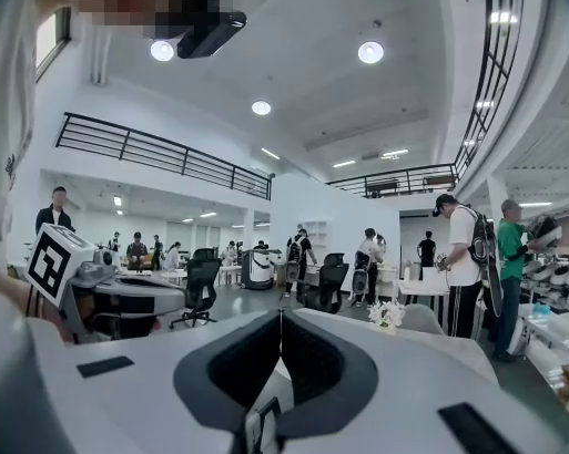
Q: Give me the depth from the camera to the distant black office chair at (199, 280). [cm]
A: roughly 197.3 cm
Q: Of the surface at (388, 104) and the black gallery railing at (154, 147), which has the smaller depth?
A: the black gallery railing at (154, 147)
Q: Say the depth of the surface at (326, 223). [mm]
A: roughly 4313 mm
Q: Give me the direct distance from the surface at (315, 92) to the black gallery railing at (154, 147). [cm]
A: roughly 485.2 cm
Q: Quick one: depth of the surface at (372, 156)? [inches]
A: roughly 287.2 in
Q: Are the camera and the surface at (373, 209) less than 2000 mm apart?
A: no
